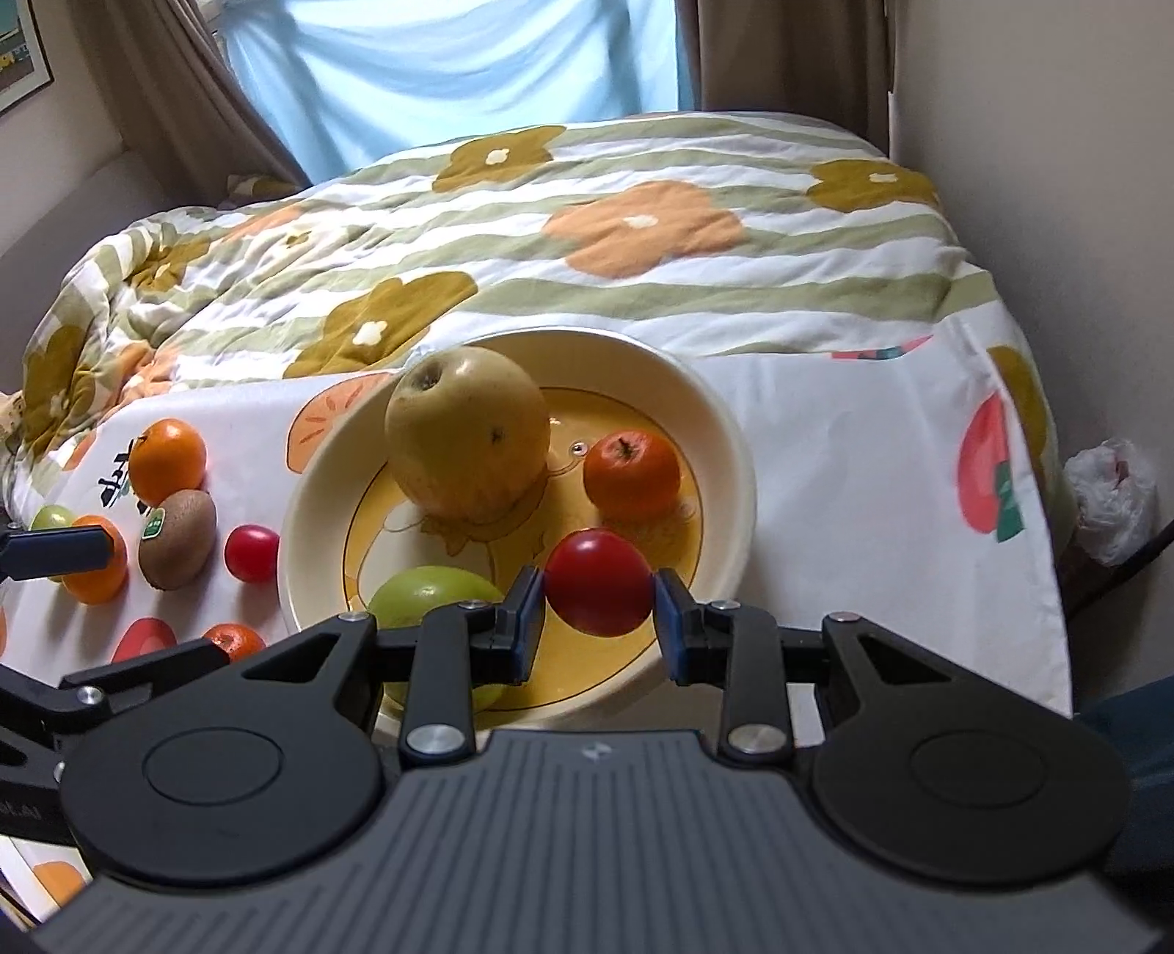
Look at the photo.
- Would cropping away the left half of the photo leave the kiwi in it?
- No.
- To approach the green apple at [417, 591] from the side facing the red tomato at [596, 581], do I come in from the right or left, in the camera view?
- Right.
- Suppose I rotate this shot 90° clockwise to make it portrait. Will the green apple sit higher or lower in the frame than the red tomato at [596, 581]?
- Higher.
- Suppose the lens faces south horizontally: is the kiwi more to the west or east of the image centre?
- East.
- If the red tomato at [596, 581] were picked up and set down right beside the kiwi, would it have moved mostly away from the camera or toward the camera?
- Away from the camera.
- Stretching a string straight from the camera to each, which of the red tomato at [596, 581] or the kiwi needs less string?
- The red tomato.
